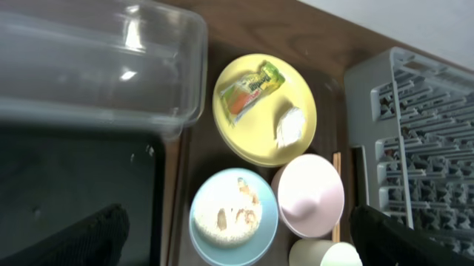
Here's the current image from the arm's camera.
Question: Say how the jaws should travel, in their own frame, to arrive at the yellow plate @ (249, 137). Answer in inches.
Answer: right 0.6 inches, down 4.0 inches, forward 10.5 inches

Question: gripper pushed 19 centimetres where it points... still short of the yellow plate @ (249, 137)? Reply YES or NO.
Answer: YES

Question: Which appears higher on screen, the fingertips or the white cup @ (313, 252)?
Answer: the fingertips

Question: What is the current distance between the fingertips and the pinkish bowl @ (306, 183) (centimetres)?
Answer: around 32.4 centimetres

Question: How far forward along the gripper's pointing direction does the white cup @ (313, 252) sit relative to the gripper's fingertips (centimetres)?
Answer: around 14.9 centimetres

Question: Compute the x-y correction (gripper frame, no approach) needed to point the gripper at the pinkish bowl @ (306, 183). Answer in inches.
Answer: right 4.4 inches, down 6.9 inches

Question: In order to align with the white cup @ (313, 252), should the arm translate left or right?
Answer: right

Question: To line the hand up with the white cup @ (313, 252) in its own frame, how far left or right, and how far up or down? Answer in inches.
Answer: right 4.0 inches, down 8.4 inches

